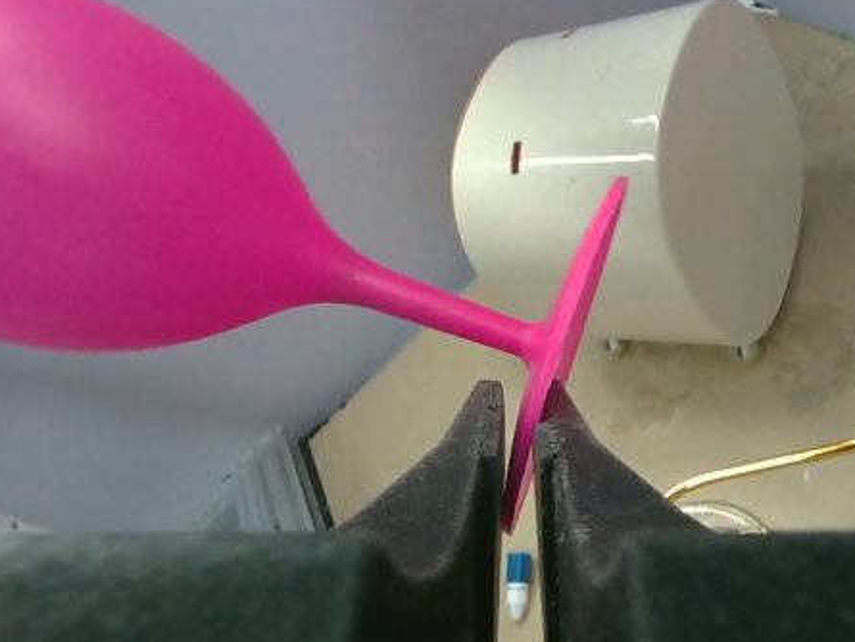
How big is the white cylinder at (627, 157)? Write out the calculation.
Physical span ≈ 22.1 cm
Opposite edges: (627, 20), (627, 337)
Apparent span = 337 - 20 = 317 px
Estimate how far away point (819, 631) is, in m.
0.032
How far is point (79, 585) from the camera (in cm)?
3.3
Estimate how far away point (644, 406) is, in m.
0.637
